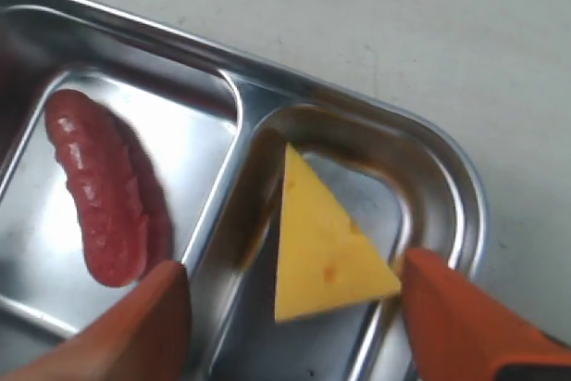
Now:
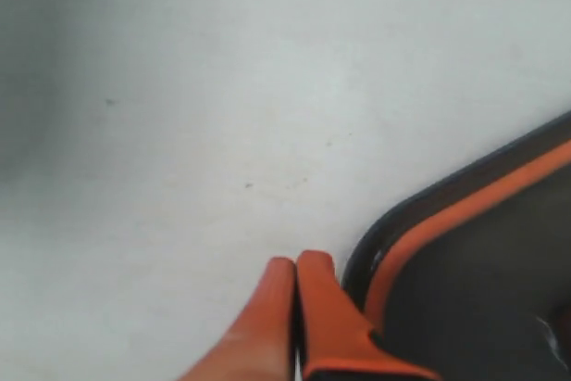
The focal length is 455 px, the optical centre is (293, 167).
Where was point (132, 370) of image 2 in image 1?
out of view
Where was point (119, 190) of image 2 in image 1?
out of view
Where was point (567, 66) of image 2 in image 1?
out of view
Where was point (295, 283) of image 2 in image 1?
on the gripper
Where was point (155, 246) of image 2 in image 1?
out of view
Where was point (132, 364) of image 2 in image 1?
out of view
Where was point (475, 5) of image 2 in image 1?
out of view
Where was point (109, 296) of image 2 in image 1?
out of view
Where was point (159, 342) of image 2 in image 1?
out of view
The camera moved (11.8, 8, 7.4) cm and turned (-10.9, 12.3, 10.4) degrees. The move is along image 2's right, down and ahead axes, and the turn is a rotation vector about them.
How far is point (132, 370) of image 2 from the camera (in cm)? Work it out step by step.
In image 1: out of view, so can't triangulate
Estimated depth ≈ 15.5 cm
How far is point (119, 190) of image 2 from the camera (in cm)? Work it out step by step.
In image 1: out of view, so can't triangulate
Estimated depth ≈ 15.0 cm
